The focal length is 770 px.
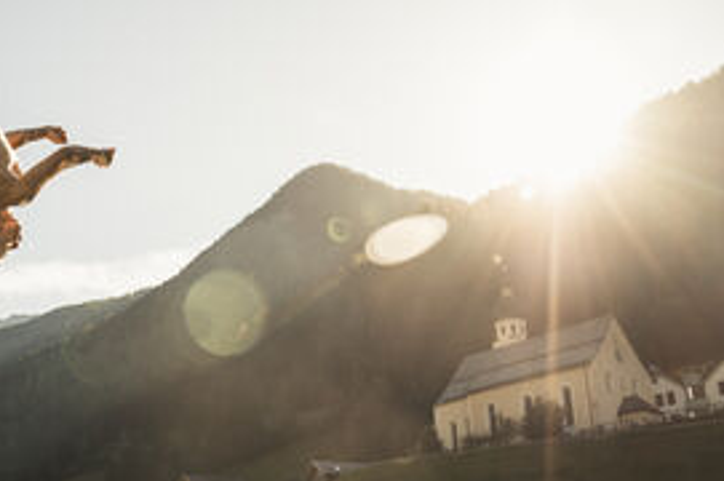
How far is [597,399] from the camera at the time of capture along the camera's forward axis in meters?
81.0

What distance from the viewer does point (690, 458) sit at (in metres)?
48.0

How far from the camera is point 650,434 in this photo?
5391 cm

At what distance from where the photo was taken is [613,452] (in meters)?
51.9

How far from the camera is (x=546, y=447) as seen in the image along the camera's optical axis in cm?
5611

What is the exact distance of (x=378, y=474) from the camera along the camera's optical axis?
5929 centimetres

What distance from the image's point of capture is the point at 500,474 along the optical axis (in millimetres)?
52227

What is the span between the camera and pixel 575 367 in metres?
82.4

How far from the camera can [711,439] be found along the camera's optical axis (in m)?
50.0

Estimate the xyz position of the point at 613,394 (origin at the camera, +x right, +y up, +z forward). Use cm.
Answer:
(2344, -1552, 8306)
